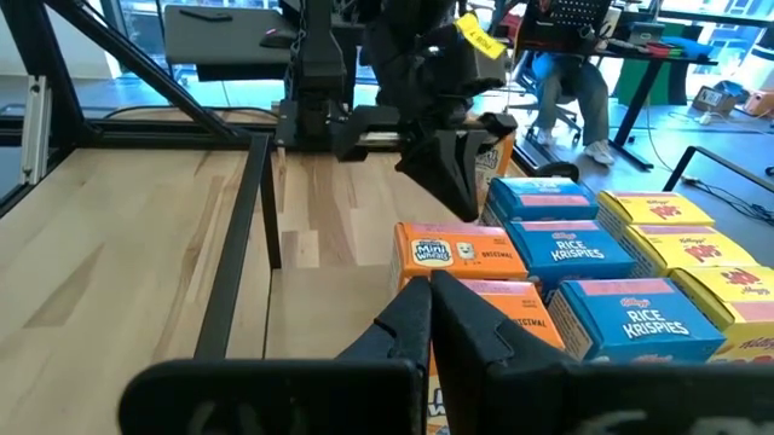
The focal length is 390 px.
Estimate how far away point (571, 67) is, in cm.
294.2
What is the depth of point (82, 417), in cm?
28.8
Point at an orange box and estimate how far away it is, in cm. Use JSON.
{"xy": [468, 249], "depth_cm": 22.8}
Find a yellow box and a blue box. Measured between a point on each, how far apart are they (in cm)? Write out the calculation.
Yellow box: at (627, 207), depth ≈ 28.7 cm
Blue box: at (569, 249), depth ≈ 23.9 cm
Difference across the image ≈ 7.0 cm
Depth difference = 28.7 - 23.9 = 4.8 cm
Distance = sqrt(difference across the image^2 + depth difference^2) = sqrt(7.0^2 + 4.8^2) = 8.5 cm
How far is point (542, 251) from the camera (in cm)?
23.4
